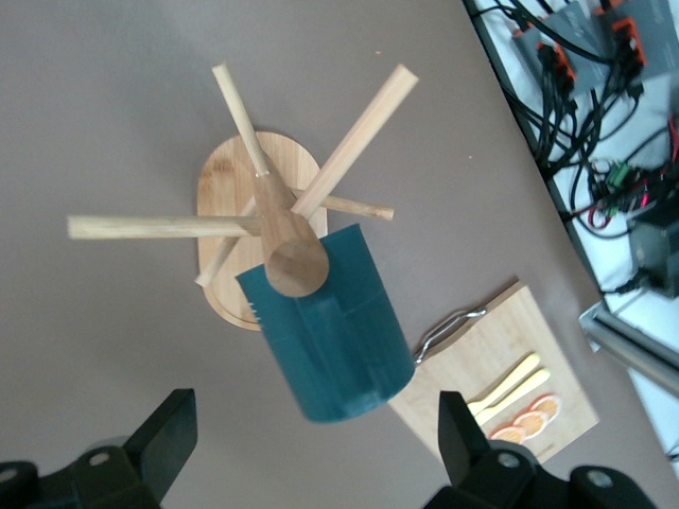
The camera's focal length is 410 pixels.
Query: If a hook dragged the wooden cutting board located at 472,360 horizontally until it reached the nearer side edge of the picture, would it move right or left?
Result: right
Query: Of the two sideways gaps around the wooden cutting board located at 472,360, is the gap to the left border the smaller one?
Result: no
